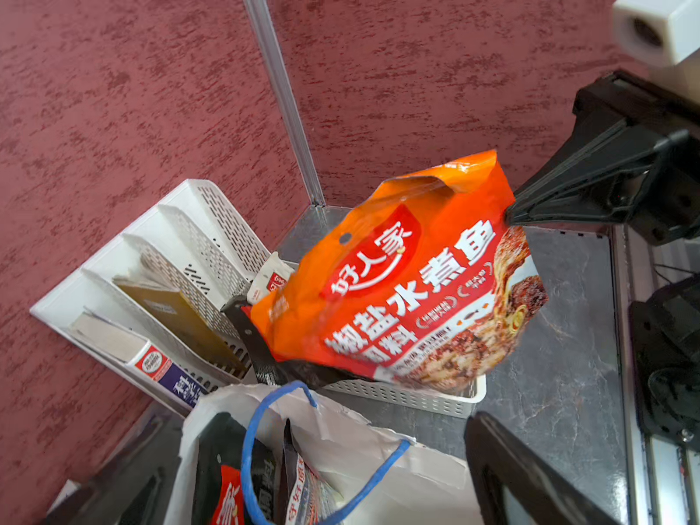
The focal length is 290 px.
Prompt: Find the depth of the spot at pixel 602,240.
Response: The camera's distance to the spot at pixel 602,240 comes out to 618mm.

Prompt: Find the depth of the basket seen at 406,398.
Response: The camera's distance to the basket seen at 406,398 comes out to 443mm.

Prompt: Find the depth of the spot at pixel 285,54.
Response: The camera's distance to the spot at pixel 285,54 comes out to 699mm.

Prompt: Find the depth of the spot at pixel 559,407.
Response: The camera's distance to the spot at pixel 559,407 comes out to 440mm.

